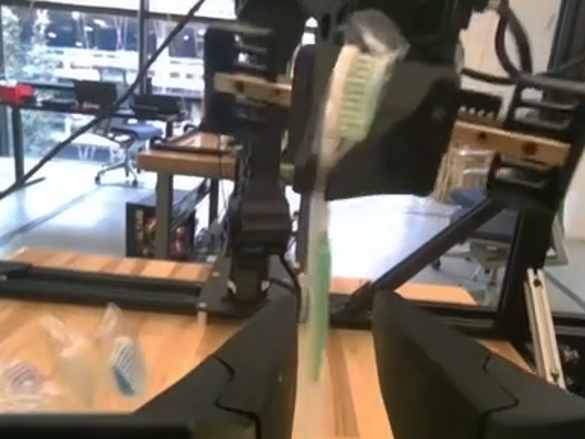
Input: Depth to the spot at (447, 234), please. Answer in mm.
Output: Estimated at 644 mm.
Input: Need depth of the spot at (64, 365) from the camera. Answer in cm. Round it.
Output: Approximately 52 cm.
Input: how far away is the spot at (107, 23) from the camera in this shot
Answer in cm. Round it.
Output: Close to 432 cm.
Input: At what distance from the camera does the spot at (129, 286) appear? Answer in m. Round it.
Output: Looks like 0.70 m.
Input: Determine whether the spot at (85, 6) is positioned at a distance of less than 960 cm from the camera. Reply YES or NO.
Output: YES
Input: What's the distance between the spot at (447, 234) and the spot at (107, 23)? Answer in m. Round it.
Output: Around 4.46 m, point to point.
